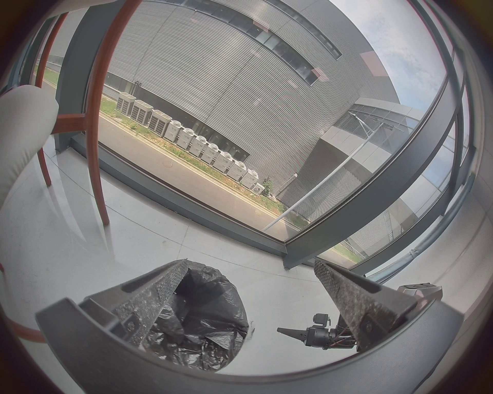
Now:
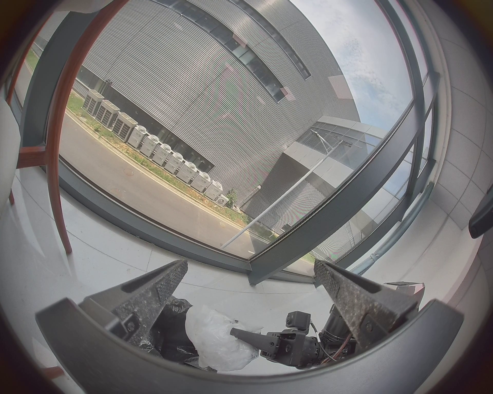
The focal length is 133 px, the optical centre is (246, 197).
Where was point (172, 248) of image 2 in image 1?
[210, 224]
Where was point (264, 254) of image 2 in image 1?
[298, 238]
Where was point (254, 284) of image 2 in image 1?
[288, 268]
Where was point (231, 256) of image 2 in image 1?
[266, 237]
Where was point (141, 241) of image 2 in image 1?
[178, 216]
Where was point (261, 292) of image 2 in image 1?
[295, 277]
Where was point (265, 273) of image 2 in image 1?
[299, 258]
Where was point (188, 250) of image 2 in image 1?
[225, 228]
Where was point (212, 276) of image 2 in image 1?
[247, 255]
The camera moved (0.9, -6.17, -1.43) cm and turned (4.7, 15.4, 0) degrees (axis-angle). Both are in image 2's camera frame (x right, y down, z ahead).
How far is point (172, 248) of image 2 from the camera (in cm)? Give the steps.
In image 1: (210, 224)
Lens distortion: too large to triangulate
Estimated depth: about 55.8 cm
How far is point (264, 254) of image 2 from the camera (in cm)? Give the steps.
In image 1: (298, 238)
Lens distortion: small
With the camera's turn undone = (298, 238) rotated by (-4.7, -15.4, 0) degrees = (261, 247)
Shift in y = 247 - 254 = -7 px, too small to triangulate
Estimated depth: about 84.5 cm
